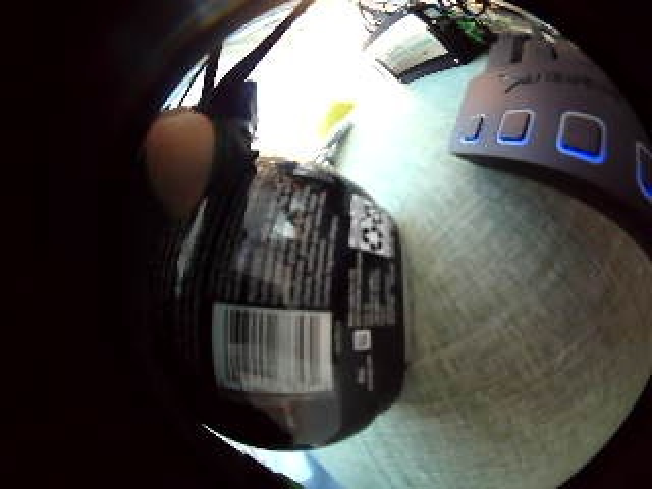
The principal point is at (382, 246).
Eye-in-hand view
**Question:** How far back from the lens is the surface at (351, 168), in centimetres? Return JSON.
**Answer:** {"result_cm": 21.3}

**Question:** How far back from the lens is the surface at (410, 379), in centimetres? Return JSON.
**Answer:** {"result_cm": 6.7}

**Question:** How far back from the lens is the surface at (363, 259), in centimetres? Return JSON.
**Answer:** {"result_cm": 7.8}

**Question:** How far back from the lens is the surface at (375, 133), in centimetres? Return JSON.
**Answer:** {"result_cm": 20.5}

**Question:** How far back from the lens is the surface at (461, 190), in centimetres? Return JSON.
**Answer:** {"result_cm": 8.1}

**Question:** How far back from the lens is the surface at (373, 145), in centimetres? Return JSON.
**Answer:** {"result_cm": 19.0}

